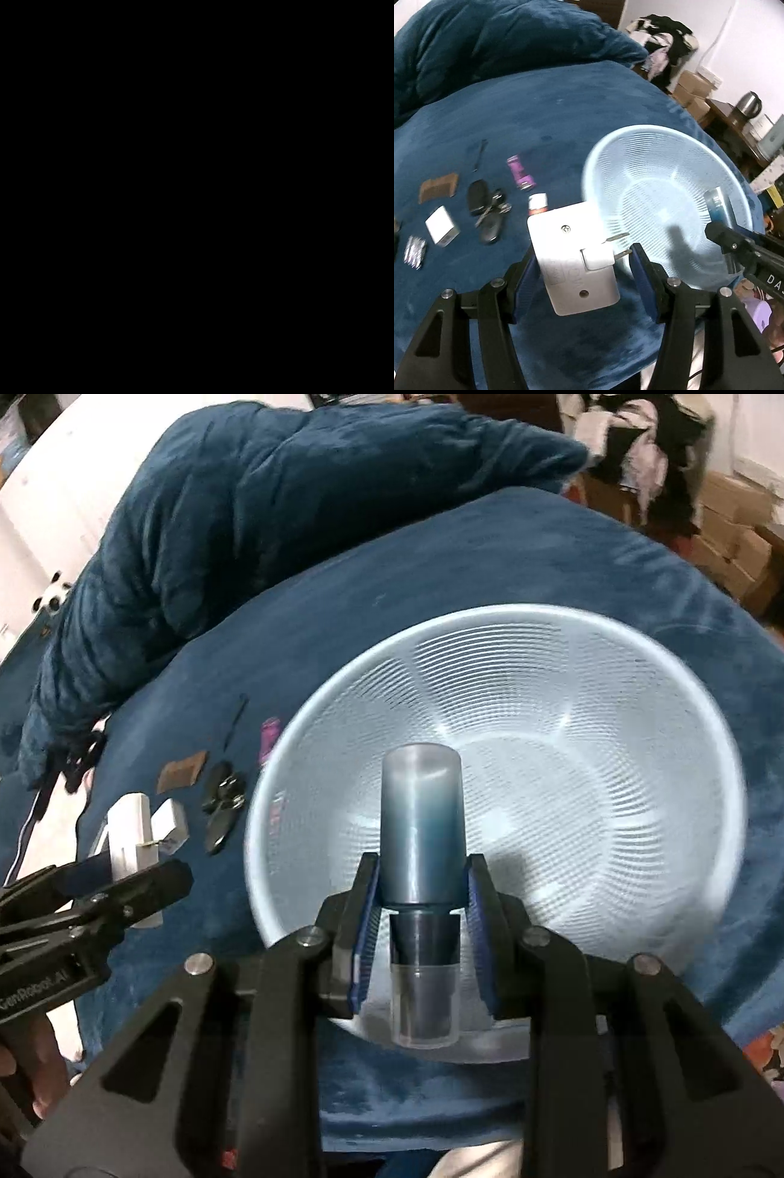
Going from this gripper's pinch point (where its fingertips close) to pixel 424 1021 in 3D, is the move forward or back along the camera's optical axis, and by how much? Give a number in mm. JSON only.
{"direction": "back", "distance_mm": 34}

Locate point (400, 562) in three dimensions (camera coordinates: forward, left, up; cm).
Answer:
(50.1, -0.8, 34.5)

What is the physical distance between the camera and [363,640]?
0.414 m

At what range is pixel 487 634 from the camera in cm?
23.9

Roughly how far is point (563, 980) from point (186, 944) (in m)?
0.339

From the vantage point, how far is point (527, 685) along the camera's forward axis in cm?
24.9

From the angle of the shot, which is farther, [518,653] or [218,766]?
[218,766]

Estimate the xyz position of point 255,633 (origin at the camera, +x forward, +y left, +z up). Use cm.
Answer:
(56.2, 23.6, 25.5)

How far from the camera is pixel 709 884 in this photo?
0.099 meters

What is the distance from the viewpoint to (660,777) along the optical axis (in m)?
0.175

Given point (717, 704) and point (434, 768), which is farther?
point (717, 704)

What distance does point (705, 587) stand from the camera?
0.871ft

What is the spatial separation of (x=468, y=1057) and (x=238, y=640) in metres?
0.665

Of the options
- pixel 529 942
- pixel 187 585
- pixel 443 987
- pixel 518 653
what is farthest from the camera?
pixel 187 585

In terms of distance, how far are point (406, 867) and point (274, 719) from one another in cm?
33.2

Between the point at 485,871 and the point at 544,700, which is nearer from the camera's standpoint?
the point at 485,871

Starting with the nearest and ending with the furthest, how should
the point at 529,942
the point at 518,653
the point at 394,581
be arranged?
1. the point at 529,942
2. the point at 518,653
3. the point at 394,581

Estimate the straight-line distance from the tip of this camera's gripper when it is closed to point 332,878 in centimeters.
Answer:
11.8

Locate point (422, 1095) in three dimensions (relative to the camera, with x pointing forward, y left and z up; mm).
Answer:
(164, -14, -185)

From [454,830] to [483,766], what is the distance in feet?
0.504

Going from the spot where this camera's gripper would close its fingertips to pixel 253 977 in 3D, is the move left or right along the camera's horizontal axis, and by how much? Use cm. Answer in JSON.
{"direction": "left", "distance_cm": 4.3}

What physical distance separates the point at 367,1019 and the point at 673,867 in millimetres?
158

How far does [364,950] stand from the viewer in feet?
0.275

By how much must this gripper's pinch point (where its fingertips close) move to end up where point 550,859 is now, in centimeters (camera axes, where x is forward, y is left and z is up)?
(7.5, -8.4, -1.0)

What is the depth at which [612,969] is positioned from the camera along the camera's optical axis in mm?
66

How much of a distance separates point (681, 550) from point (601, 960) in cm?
182.7

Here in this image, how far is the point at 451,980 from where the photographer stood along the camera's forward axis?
0.330 feet
